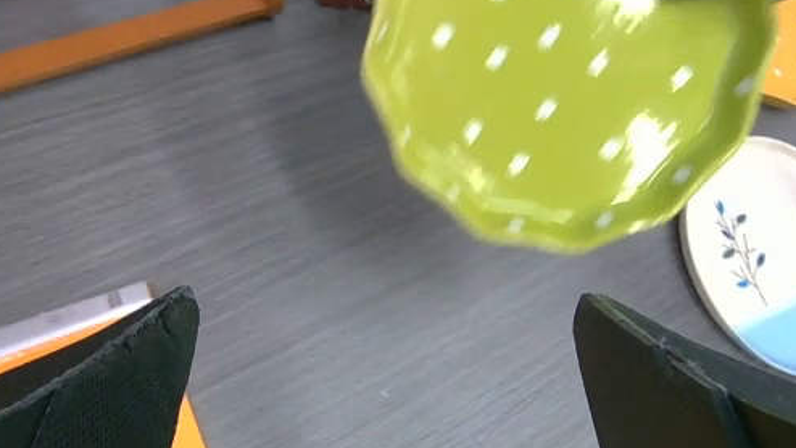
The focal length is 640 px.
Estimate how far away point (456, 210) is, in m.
0.303
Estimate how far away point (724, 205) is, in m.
0.522
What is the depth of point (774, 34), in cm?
29.0
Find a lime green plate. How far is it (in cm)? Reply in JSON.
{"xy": [566, 45], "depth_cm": 30.0}
